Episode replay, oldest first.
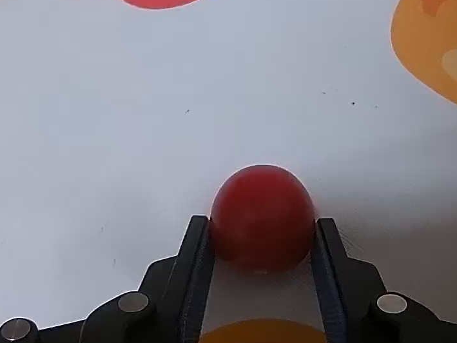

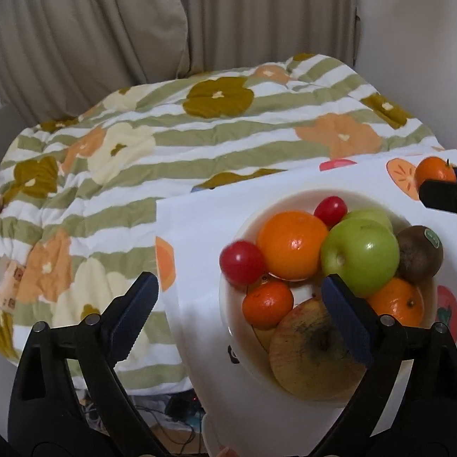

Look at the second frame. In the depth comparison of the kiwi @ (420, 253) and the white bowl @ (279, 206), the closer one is the kiwi.
